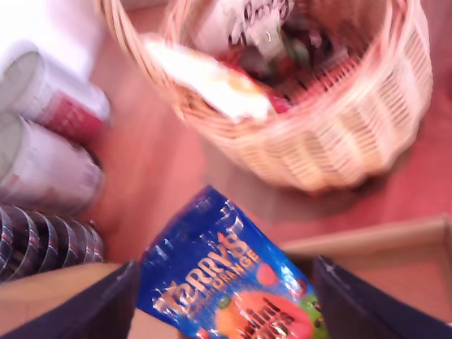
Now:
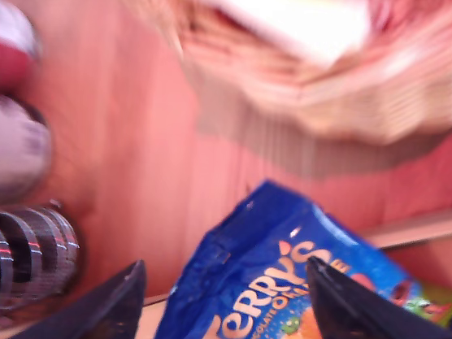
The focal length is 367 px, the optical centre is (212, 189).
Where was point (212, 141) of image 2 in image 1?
hidden
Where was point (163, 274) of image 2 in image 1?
hidden
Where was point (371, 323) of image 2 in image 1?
on the gripper
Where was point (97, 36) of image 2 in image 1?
[149, 120]
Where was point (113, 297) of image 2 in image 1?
on the gripper
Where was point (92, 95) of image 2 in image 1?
[136, 154]
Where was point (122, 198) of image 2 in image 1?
[138, 223]
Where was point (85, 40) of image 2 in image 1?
[141, 121]
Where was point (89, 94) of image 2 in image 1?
[135, 153]
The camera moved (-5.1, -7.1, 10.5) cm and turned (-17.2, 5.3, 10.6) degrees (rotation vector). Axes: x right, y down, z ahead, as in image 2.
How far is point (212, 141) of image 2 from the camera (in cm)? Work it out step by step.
Same point in image 1: hidden, so can't triangulate
Estimated depth ≈ 24.4 cm
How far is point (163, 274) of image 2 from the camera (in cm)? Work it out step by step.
Same point in image 1: hidden, so can't triangulate
Estimated depth ≈ 27.3 cm
